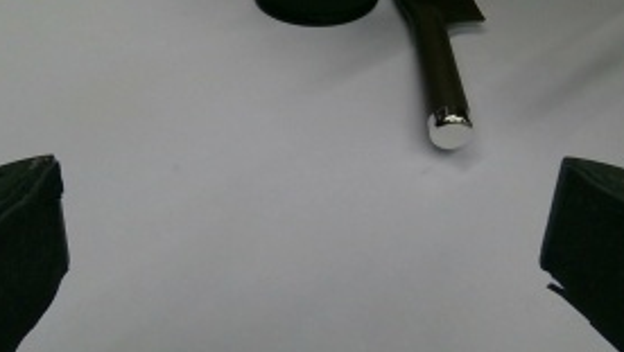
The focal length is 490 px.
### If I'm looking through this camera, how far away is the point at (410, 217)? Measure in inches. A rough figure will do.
about 8 in

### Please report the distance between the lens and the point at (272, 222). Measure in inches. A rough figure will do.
about 8 in

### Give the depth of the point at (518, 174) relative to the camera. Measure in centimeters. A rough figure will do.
about 23 cm

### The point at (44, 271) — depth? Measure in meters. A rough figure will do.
about 0.08 m

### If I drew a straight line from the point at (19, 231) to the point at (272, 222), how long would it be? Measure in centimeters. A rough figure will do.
about 13 cm

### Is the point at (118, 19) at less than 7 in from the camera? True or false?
false

